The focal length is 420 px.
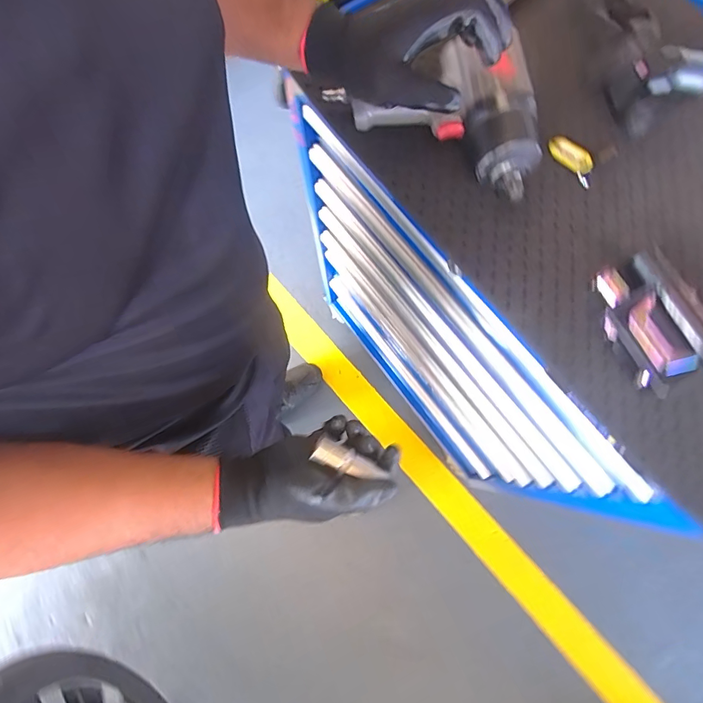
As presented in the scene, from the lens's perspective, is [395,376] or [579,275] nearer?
[579,275]

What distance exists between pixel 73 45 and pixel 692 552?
1927 millimetres

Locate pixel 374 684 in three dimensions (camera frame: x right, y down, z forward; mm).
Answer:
(67, 962, 1216)

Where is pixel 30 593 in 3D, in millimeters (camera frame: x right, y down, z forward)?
(-932, 702, 1240)

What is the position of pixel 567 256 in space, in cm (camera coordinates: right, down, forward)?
(22.1, -9.7, 42.3)

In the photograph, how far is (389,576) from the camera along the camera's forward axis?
1.33 meters

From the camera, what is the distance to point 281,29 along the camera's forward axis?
0.37m

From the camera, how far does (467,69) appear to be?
16.56 inches

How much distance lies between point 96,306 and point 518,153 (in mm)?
380

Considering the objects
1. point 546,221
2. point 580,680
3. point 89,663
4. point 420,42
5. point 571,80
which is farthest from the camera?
point 580,680

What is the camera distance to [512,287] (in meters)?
0.42

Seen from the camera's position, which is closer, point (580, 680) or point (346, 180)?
point (346, 180)

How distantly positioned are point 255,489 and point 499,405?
0.40m

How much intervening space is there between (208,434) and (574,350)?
39.9 centimetres

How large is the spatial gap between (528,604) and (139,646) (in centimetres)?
111.0

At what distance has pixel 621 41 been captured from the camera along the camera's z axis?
43.8 centimetres

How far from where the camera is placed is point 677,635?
1.37 metres

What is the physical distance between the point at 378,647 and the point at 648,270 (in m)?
1.30

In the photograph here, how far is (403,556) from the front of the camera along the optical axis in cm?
135.7

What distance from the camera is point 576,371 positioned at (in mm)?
394

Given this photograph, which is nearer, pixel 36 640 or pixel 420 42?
pixel 420 42

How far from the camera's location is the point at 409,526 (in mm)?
1394

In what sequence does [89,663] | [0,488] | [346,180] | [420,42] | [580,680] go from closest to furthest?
[0,488] → [420,42] → [346,180] → [89,663] → [580,680]
